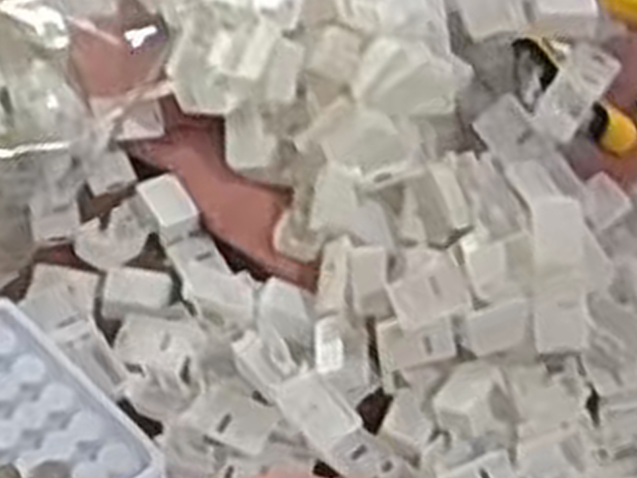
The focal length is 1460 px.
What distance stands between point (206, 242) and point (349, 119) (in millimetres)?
79

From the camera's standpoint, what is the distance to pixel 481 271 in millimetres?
530

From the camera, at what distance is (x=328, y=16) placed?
557 mm

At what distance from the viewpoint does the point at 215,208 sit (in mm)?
579

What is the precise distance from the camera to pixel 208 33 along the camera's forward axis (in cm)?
56.8

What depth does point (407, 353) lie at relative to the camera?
0.530 m

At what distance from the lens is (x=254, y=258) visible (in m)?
0.567

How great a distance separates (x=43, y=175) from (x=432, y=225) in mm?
162

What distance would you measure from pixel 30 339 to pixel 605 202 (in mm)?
222

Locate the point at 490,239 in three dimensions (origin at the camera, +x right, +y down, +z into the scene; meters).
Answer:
(0.064, 0.000, 0.539)

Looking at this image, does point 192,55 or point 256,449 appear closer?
point 256,449

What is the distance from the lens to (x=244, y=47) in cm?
55.0

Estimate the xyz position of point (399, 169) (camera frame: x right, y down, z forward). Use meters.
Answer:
(0.030, -0.025, 0.534)

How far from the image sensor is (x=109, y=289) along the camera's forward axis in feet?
1.827

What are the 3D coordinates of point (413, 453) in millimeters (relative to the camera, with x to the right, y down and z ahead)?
(34, 77, 518)

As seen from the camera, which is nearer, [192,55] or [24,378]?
[24,378]

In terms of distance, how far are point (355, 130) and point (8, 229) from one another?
14.4 centimetres

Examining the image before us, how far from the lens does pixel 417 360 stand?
0.529 meters

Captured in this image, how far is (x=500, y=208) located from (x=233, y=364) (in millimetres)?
115
